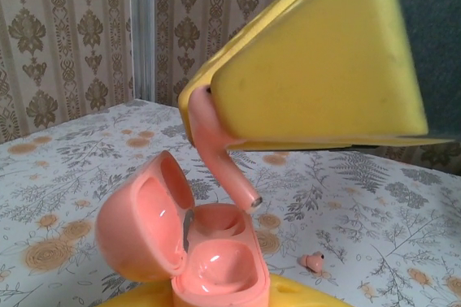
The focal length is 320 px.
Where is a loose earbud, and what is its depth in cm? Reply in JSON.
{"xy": [312, 262], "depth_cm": 31.3}
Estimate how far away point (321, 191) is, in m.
0.459
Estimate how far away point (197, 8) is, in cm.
69.7
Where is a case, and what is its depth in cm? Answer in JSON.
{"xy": [219, 304], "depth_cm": 6.0}
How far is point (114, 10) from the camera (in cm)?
69.3
